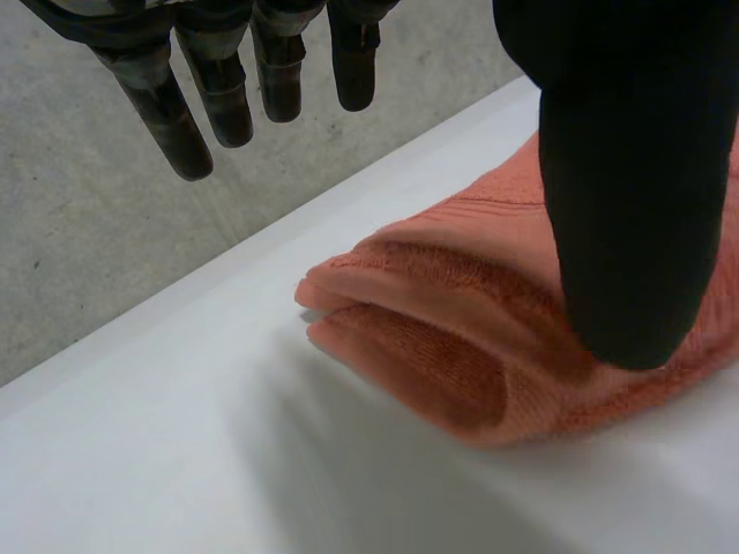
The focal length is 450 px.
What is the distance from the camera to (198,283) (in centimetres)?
52.8

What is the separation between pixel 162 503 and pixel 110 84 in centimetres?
51.0

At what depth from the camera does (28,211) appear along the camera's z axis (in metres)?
0.508

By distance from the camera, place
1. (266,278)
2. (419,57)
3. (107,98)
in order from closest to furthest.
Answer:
(266,278)
(107,98)
(419,57)

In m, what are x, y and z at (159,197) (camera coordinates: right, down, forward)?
(-0.268, -0.106, 0.574)

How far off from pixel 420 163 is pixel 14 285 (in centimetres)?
49.6

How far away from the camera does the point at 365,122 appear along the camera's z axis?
2.309ft

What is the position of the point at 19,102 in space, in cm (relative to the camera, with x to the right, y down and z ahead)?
(-38.5, -19.6, 49.2)

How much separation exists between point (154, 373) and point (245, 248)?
0.880 feet

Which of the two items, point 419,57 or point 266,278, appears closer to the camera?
point 266,278

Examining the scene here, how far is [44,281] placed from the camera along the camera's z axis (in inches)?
20.67

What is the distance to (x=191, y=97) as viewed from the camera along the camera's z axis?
0.572 meters

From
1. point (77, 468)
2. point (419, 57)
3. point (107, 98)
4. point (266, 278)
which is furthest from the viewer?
point (419, 57)

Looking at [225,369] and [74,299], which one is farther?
[74,299]

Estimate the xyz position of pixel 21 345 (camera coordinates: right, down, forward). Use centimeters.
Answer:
(-40.6, 7.6, 52.2)

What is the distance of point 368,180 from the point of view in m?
0.615

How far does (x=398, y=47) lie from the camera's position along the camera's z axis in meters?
0.715

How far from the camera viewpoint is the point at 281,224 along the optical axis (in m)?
0.612

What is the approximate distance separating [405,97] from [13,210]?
0.557 m

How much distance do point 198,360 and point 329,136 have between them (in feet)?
1.488

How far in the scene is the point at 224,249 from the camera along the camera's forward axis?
0.623 m

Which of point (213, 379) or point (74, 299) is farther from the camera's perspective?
point (74, 299)

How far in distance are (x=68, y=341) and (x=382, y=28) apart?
62.2 centimetres
